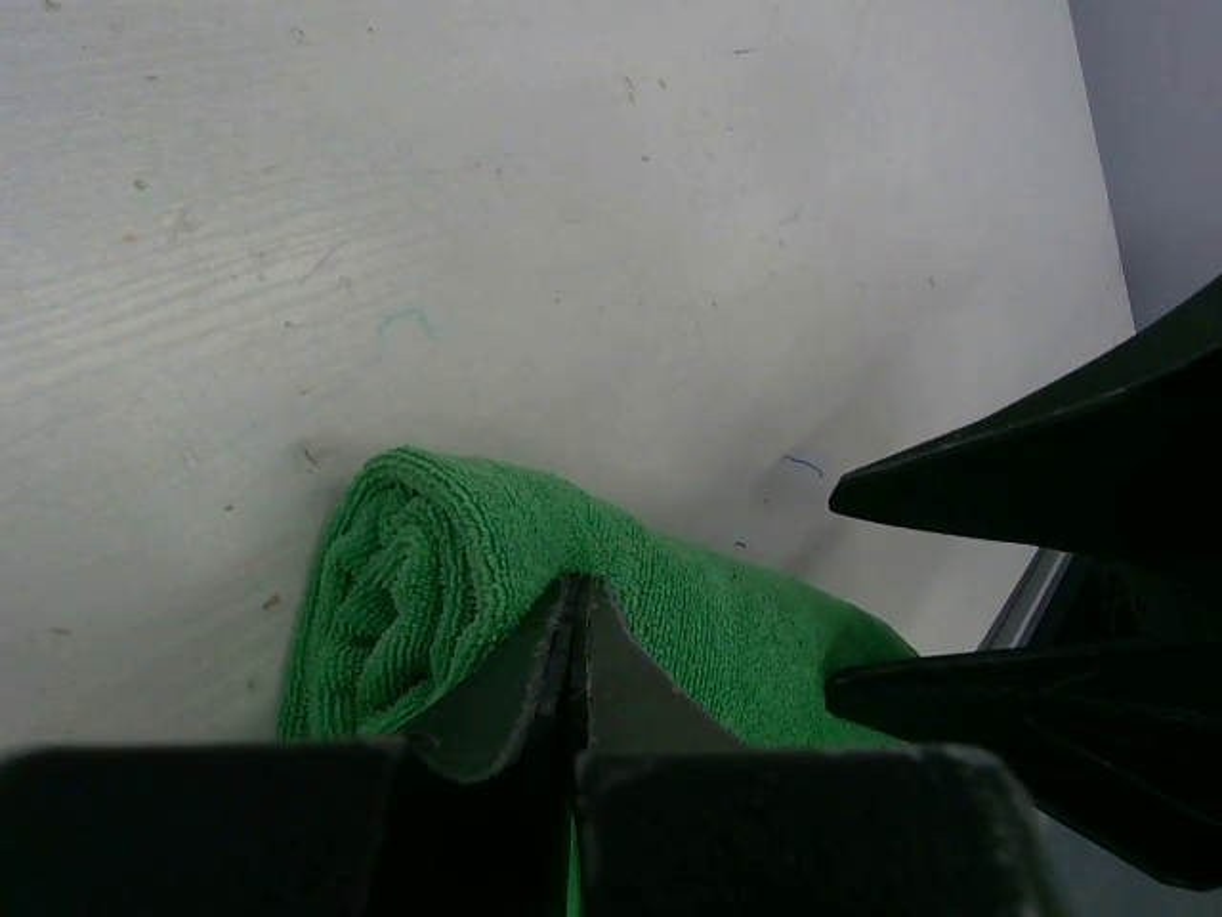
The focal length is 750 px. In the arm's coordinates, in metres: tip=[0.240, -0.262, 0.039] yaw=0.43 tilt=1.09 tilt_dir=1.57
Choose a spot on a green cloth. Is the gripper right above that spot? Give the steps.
Green cloth: at (443, 545)
Going straight down, the gripper lands at: (491, 578)
Gap right in the image ≈ -0.029 m
Gap up in the image ≈ 0.008 m
Image right, in the arm's axes = (cos(yaw), sin(yaw)) = (cos(0.43), sin(0.43)) = (0.909, 0.417)
Image up, in the arm's axes = (-sin(yaw), cos(yaw)) = (-0.417, 0.909)
Move = gap right × image right + gap up × image up = -0.029 × (0.909, 0.417) + 0.008 × (-0.417, 0.909) = (-0.030, -0.005) m
Goal = tip + move = (0.240, -0.262) + (-0.030, -0.005) = (0.210, -0.267) m
Distance to move = √((-0.030)² + (-0.005)²) = 0.030 m
Lined up (within 0.02 m)? 0.030 ≥ 0.02, so no
